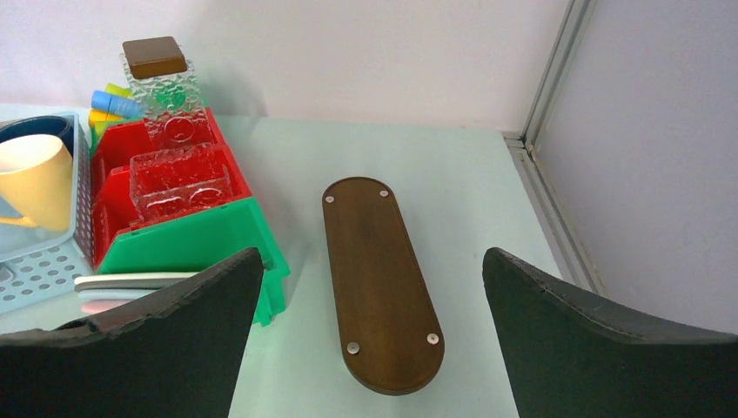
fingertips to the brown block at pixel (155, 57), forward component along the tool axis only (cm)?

Around 34.8 centimeters

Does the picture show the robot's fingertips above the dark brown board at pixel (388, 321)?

Yes

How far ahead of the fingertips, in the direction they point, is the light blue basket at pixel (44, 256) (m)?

Around 0.121 meters

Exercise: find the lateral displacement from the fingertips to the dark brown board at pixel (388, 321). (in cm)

1.8 centimeters right

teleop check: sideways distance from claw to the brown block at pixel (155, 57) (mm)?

263 millimeters left

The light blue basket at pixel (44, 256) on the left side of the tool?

Yes

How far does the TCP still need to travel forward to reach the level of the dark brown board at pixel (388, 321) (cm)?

Around 7.6 centimeters

